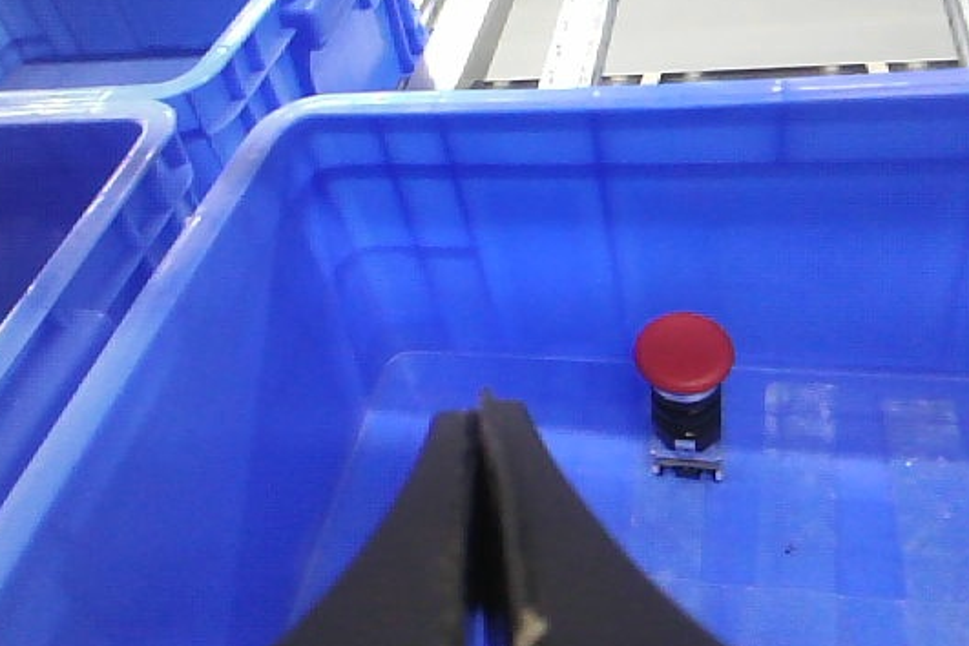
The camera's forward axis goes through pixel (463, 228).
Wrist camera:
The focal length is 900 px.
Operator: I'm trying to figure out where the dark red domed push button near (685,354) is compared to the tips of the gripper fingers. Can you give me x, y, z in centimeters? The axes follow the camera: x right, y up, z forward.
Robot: [8.5, -1.8, 24.1]
